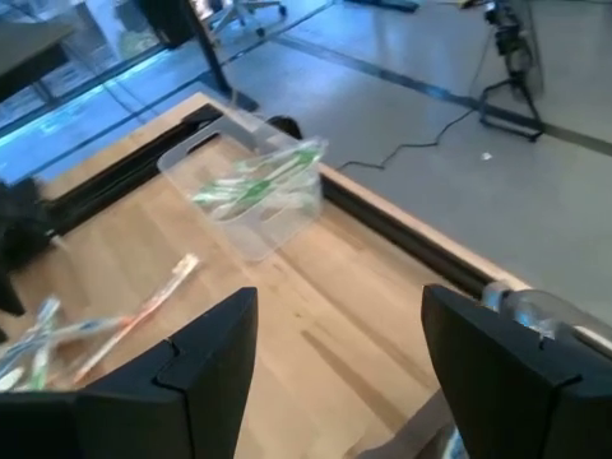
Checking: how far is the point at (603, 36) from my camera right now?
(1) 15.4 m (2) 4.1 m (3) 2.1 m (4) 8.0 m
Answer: (3) 2.1 m
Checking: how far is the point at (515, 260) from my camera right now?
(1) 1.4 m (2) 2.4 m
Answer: (1) 1.4 m
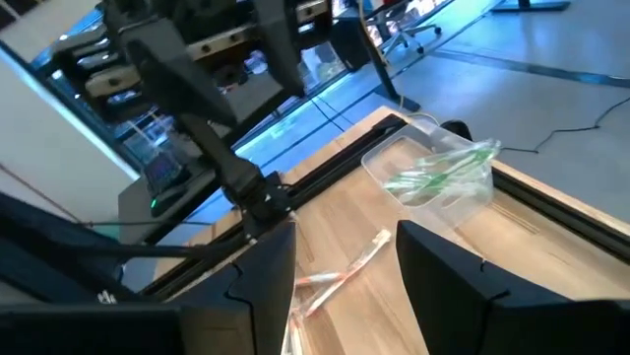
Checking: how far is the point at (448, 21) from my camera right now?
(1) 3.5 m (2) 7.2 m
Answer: (1) 3.5 m
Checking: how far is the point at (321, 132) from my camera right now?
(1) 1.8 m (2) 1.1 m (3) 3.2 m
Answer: (3) 3.2 m
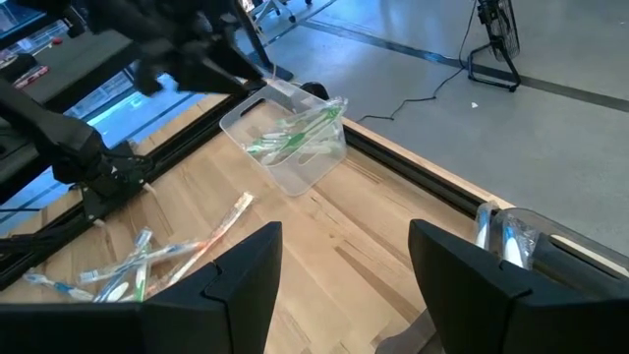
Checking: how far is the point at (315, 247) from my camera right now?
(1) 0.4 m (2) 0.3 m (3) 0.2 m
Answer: (1) 0.4 m
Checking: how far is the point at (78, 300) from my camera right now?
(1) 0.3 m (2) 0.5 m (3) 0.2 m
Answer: (2) 0.5 m
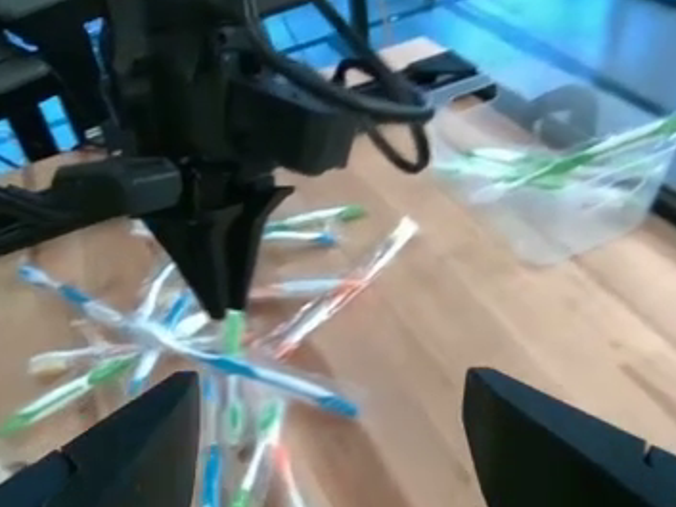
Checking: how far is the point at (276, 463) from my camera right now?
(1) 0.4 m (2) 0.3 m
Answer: (1) 0.4 m
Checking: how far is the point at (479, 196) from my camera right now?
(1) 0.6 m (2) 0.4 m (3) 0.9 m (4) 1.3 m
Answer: (1) 0.6 m
